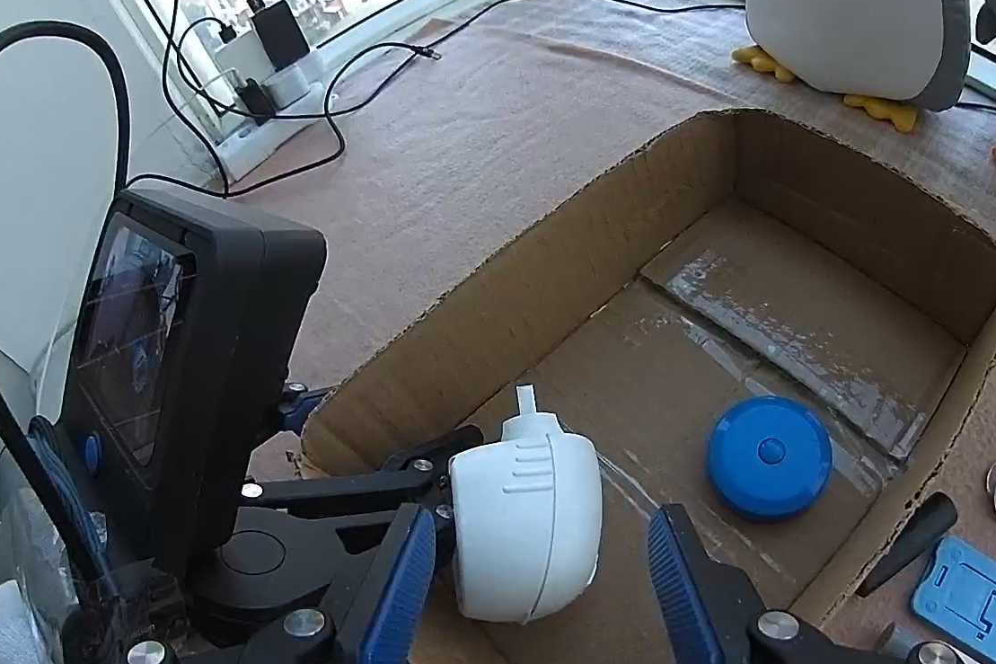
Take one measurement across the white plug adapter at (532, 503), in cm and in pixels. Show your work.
Physical size ≈ 4.6 cm
Edges: (452, 508), (601, 500)
Size in pixels = √((601 - 452)² + (508 - 500)²) = 149 px
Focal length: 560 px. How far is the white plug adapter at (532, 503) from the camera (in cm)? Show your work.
Distance from the camera = focal length × physical size / size in pixels = 560 × 4.6 / 149 = 17.3 cm
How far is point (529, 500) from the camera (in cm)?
16.3
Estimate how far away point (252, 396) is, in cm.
10.8
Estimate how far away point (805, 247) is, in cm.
25.7
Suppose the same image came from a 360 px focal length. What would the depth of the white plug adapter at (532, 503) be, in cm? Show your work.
Distance from the camera = focal length × physical size / size in pixels = 360 × 4.6 / 149 = 11.1 cm
